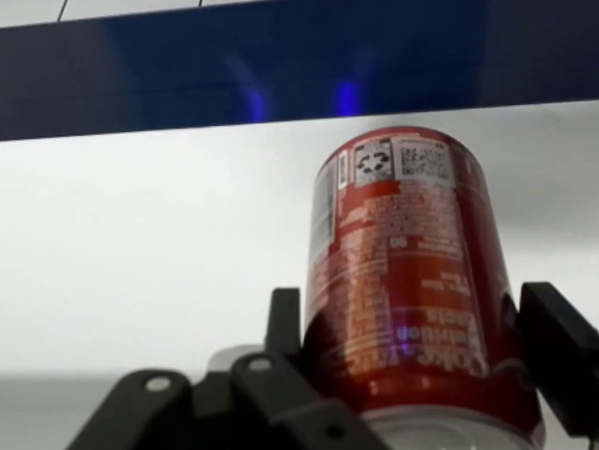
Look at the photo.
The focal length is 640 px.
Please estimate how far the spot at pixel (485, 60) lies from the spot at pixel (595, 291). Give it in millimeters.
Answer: 146 mm.
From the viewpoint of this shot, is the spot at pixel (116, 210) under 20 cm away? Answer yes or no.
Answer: No.
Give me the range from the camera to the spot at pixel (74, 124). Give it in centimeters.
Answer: 25.4 cm.
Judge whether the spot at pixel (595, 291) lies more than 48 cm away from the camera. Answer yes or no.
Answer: No.
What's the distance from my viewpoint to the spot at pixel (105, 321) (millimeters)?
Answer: 385 mm.
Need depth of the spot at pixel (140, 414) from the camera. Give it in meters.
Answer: 0.105 m.
